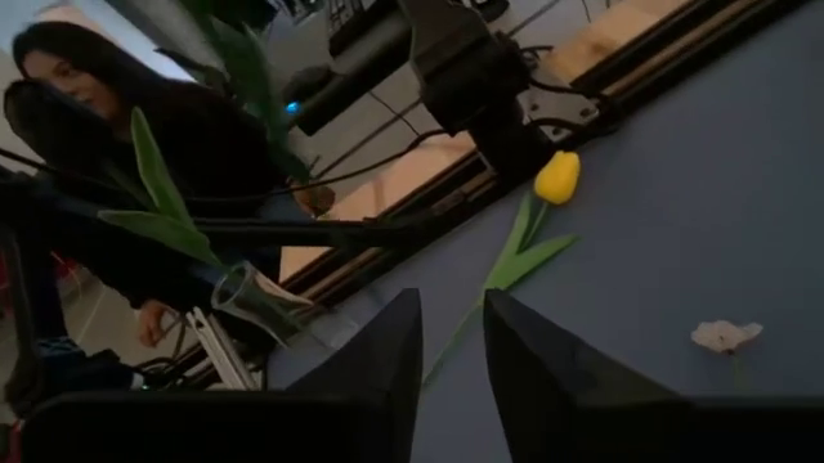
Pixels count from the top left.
[request] To grab the white blossom, should the operator jog the gripper to the left or right, as seen in the camera image? Format: JSON
[reply] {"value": "right"}
[request] With the gripper at the image centre, which of its sides is less likely to bump the white blossom, right or left? Format: JSON
[reply] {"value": "left"}
